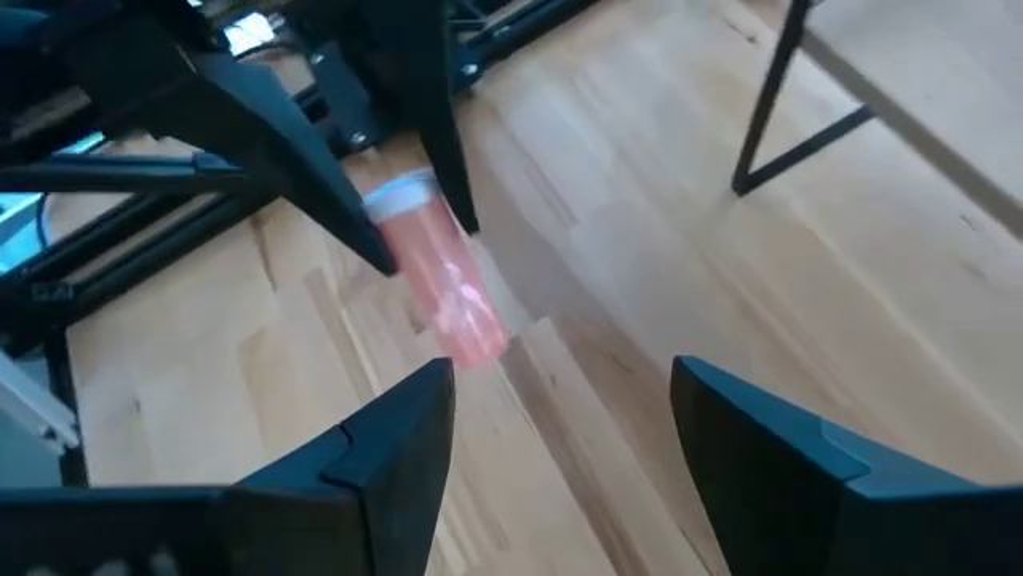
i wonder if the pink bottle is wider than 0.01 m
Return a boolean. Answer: True
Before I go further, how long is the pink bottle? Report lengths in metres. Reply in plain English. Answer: I make the pink bottle about 0.065 m.
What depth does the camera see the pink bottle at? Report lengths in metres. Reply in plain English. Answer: Depth: 0.165 m.
